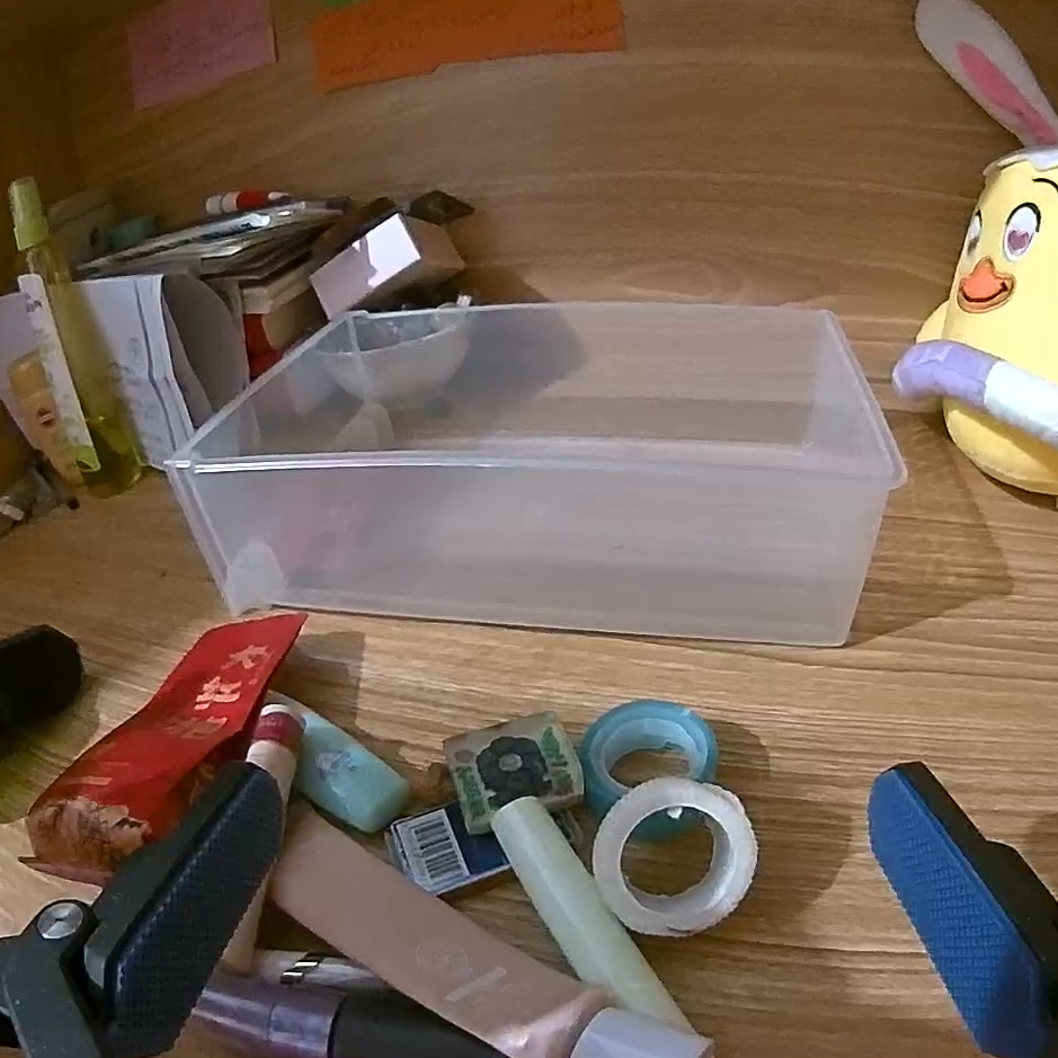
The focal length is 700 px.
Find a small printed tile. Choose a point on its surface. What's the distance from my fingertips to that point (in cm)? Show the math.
Where the fingertips would meet: at (579, 769), depth ~ 12.9 cm
Small printed tile: at (518, 770), depth ~ 18.7 cm
Ahead = object depth - fingertip depth = 18.7 - 12.9 = 5.8 cm
Right of the fingertips ~ -1.6 cm
Down from the fingertips ~ 1.7 cm
Straight-line distance = sqrt(ahead**2 + right**2 + down**2) = sqrt(5.8**2 + (-1.6)**2 + 1.7**2) = 6.3 cm
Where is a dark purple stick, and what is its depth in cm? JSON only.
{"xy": [361, 1039], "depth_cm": 12.3}
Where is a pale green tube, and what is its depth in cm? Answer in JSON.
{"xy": [597, 908], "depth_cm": 15.3}
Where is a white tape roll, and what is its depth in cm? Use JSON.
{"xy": [676, 853], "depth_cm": 18.1}
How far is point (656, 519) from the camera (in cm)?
21.3
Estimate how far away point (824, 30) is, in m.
0.28
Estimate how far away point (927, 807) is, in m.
0.09
